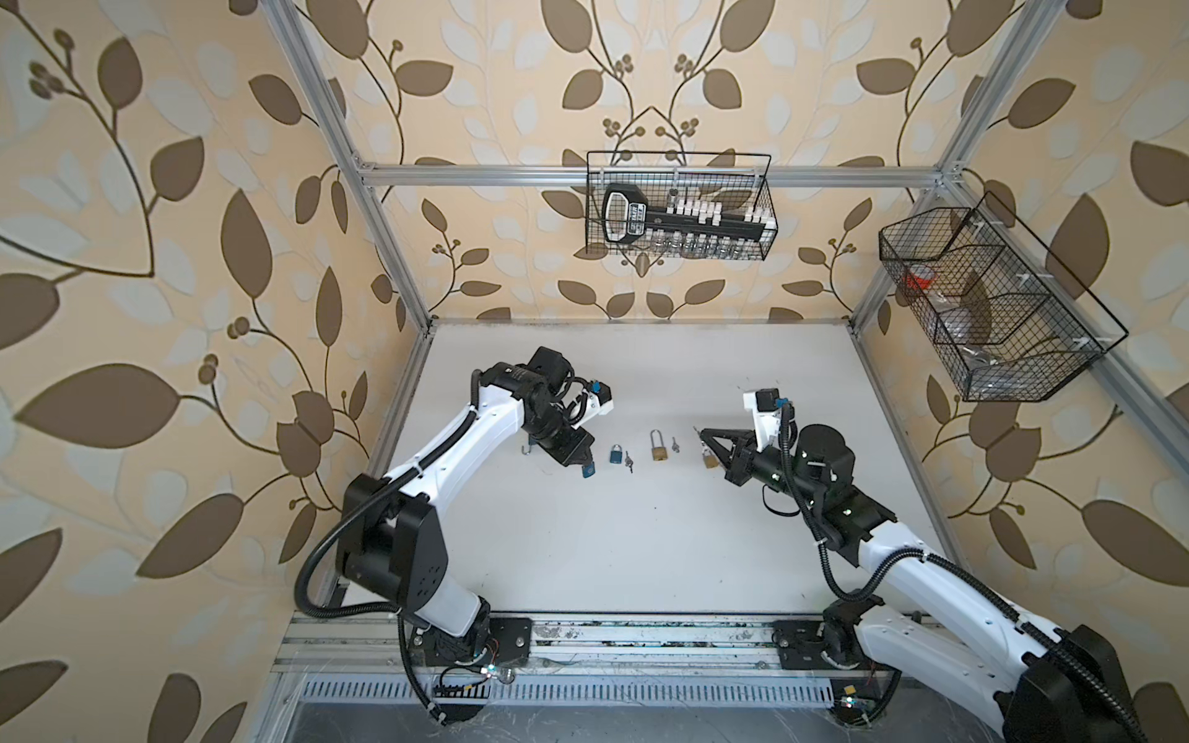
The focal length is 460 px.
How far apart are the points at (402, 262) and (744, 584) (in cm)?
103.9
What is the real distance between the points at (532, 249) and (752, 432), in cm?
68.2
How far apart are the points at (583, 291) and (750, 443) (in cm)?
66.0
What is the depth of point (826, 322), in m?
1.24
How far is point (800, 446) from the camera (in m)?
0.60
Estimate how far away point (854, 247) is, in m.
1.09
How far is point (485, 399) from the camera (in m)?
0.57
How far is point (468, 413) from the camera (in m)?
0.53
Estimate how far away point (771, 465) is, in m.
0.67
